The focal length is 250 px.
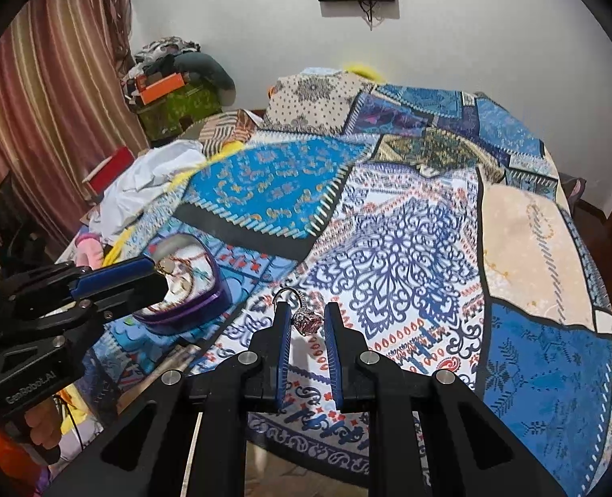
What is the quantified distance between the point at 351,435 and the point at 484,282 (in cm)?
14.4

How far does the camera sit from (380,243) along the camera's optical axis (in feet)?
0.58

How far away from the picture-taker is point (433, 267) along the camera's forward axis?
16.4 cm

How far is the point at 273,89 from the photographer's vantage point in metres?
0.59

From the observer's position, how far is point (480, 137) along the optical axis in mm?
441

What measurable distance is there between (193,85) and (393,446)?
1794 mm

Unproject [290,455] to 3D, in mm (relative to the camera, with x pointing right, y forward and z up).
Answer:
(-7, 89, -100)

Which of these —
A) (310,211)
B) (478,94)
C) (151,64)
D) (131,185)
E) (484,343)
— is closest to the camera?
(484,343)

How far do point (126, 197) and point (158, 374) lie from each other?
710 millimetres

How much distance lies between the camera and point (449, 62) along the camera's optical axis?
2.840 ft

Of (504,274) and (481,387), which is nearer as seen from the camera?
(481,387)

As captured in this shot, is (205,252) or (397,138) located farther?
(397,138)

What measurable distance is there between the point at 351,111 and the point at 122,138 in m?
1.66

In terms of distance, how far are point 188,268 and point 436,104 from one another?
74.7 centimetres

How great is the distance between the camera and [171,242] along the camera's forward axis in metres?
0.24

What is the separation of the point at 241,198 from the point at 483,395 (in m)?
0.32

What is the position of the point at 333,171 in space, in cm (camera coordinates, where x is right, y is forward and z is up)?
(3.5, 31.0, 9.9)

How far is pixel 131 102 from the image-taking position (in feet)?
3.77

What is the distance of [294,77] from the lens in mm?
561

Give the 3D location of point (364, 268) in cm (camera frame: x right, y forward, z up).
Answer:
(4.0, 16.7, -1.4)

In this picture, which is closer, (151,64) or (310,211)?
(310,211)

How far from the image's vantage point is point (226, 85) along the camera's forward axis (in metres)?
1.38

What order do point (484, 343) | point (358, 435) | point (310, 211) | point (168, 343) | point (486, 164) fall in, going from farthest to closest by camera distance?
1. point (486, 164)
2. point (310, 211)
3. point (168, 343)
4. point (484, 343)
5. point (358, 435)
